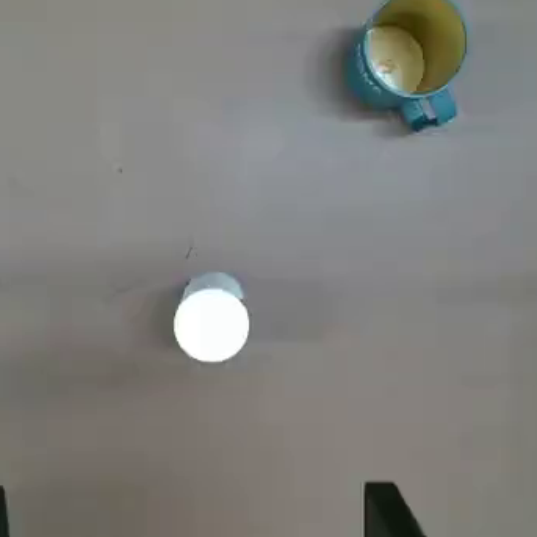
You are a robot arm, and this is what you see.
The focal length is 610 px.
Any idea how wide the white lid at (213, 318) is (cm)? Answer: ~5.6cm
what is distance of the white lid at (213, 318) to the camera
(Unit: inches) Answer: ~18.1in
